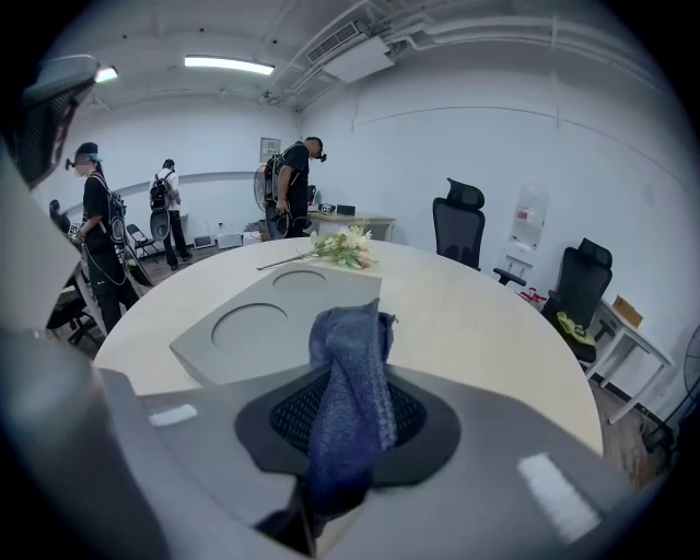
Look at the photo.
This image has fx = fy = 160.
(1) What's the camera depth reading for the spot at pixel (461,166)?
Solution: about 1.34 metres
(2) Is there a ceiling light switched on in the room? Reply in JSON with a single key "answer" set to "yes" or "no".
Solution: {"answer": "yes"}
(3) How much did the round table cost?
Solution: The photo can't show what the table cost.
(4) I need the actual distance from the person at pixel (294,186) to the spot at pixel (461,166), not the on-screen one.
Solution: about 1.70 metres
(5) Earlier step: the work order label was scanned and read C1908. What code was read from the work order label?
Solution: C1908
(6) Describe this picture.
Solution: A fisheye view of a white-walled room shows a blue cloth at the gripper in front of a large round table with flowers on it, with people wearing backpacks on the left and black office chairs on the right.
